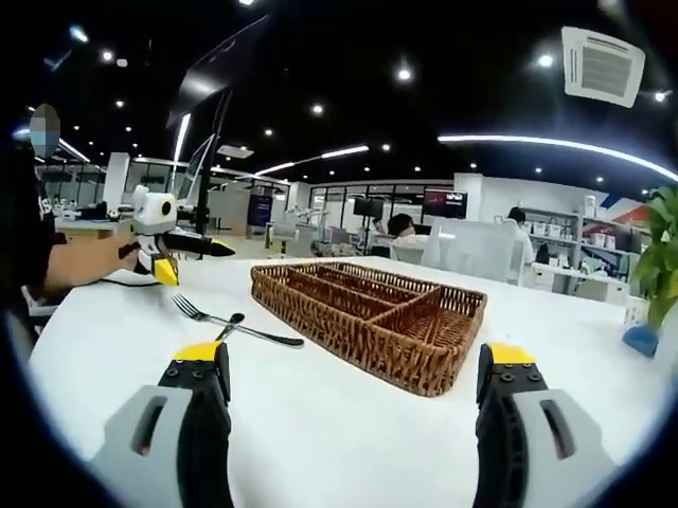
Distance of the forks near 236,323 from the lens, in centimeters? 26.7
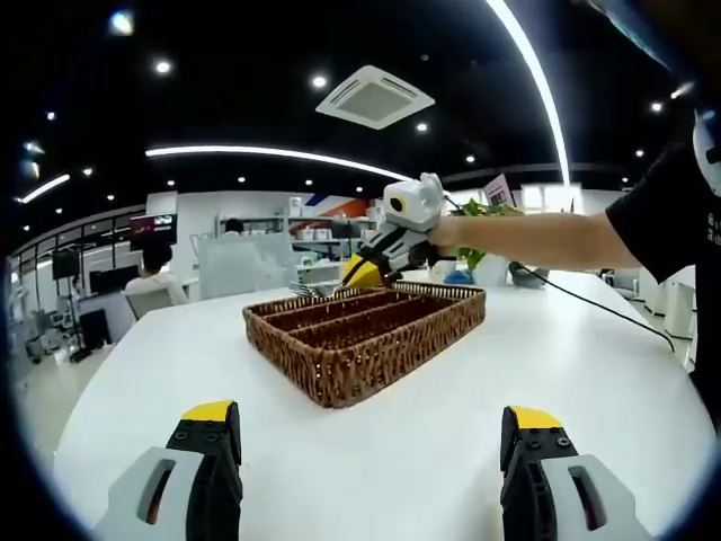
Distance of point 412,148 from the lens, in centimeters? 322.8
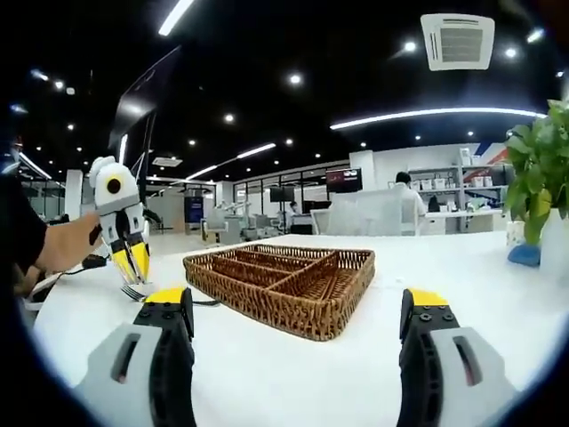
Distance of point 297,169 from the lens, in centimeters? 558.7
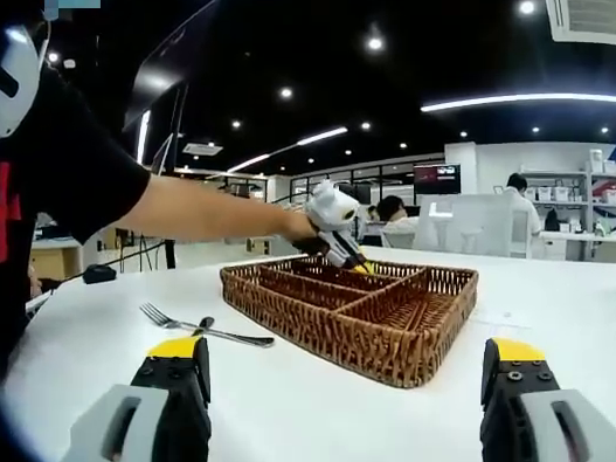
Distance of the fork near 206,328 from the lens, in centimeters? 29.0
